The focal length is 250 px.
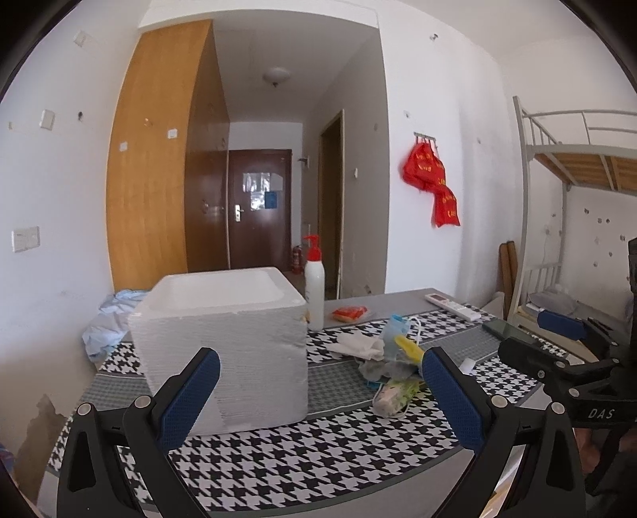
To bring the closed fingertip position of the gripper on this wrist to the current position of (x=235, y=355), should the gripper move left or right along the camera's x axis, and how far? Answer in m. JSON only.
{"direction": "left", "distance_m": 0.080}

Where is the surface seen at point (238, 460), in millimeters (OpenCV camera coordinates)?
(-89, 199, 200)

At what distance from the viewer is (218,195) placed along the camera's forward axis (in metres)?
2.717

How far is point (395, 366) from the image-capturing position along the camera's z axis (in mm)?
295

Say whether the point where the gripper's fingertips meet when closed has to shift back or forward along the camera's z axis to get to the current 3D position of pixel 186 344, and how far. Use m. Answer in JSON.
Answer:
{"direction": "forward", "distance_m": 0.064}

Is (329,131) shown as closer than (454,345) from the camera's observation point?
No

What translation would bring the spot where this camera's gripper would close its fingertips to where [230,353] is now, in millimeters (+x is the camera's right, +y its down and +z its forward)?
(-84, 36, 82)

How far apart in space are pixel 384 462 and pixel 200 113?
80.08 inches

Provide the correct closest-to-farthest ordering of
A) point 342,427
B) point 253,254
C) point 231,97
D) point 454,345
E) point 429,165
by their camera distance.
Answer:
point 342,427 < point 454,345 < point 429,165 < point 231,97 < point 253,254

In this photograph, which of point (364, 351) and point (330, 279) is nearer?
point (364, 351)

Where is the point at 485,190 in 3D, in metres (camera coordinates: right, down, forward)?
(1.431, -0.756, 1.682)

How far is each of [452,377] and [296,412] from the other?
232 millimetres

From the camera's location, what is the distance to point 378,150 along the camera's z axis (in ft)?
4.978

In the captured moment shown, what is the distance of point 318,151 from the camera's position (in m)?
2.766

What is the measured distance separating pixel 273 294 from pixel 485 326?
1.613ft

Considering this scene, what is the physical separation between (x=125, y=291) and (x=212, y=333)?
5.020 feet

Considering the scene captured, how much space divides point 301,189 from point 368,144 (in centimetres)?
226.6

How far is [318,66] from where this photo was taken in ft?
5.925

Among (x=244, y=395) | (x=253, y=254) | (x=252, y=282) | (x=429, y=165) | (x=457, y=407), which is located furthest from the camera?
(x=253, y=254)

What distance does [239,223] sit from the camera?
12.063ft

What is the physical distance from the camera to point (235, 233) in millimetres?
3693

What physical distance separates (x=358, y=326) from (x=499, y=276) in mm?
2244

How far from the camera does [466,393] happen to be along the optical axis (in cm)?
6.8

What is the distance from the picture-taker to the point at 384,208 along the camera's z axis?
154.3cm

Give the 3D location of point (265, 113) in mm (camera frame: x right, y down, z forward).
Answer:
(-825, -2469, 3042)

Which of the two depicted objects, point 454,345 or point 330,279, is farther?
point 330,279

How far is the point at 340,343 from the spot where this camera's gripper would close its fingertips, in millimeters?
328
